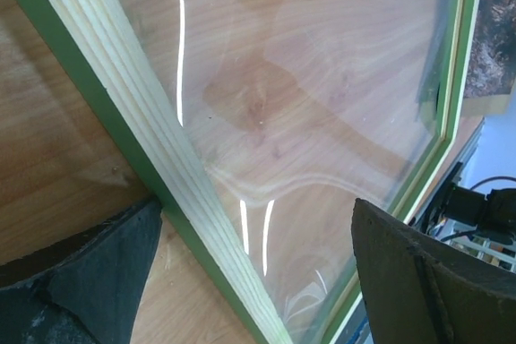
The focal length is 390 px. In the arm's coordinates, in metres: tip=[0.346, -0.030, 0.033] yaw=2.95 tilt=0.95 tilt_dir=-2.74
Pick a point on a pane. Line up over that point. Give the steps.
Pane: pixel (298, 66)
Going straight down, the gripper lands at: (209, 186)
Offset right in the image: about 0.074 m
Offset up in the image: about 0.040 m
Image right, in the arm's axes = (cos(yaw), sin(yaw)) = (cos(2.95), sin(2.95)) = (-0.982, 0.190)
Image up, in the arm's axes = (-sin(yaw), cos(yaw)) = (-0.190, -0.982)
Move = offset right * image right + offset up * image up = 0.074 * (-0.982, 0.190) + 0.040 * (-0.190, -0.982) = (-0.080, -0.025) m
Target = tip + move = (0.346, -0.030) + (-0.080, -0.025) = (0.266, -0.055) m
Distance to move = sqrt((-0.080)^2 + (-0.025)^2) = 0.084 m
Already lined up (within 0.02 m)? 0.084 >= 0.02, so no
